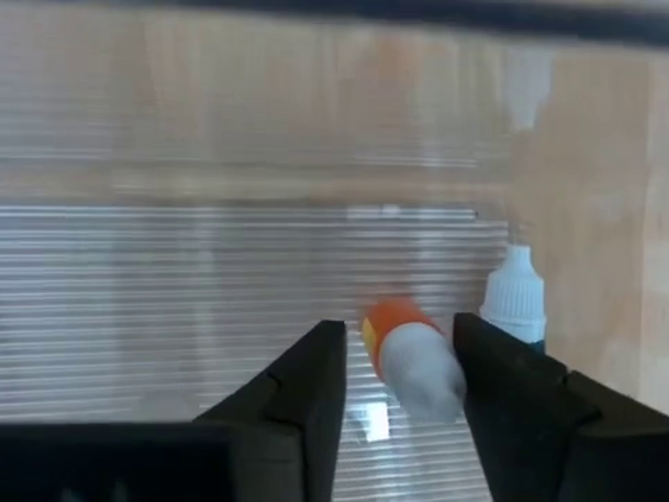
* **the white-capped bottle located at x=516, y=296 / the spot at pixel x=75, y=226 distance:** 117mm
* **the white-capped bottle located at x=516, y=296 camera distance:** 120mm
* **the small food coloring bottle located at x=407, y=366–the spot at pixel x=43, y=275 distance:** 95mm
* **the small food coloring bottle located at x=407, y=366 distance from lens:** 93mm
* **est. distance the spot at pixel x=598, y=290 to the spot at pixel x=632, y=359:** 27mm
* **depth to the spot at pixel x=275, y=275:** 125mm
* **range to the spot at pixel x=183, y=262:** 122mm
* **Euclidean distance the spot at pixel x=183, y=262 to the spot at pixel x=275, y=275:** 24mm
